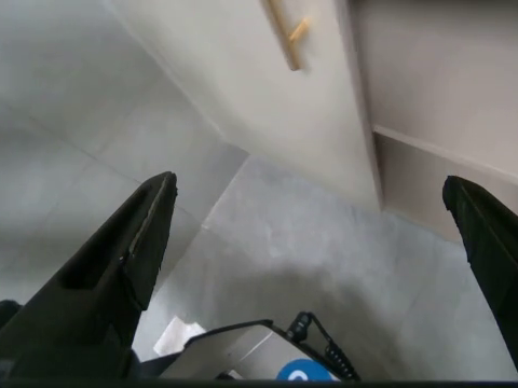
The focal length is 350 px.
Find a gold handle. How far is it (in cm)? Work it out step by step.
Position in the image: (289, 37)
Edge pixels: (277, 36), (307, 23)
Span in pixels = sqrt((307 - 277)^2 + (36 - 23)^2) = 33 px
Actual span: about 2.6 cm
Depth = focal length * actual span / span in pixels = 350 * 2.6 / 33 = 27.6 cm
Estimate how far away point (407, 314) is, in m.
0.753
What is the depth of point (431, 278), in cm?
76.3
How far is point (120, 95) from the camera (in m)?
0.604
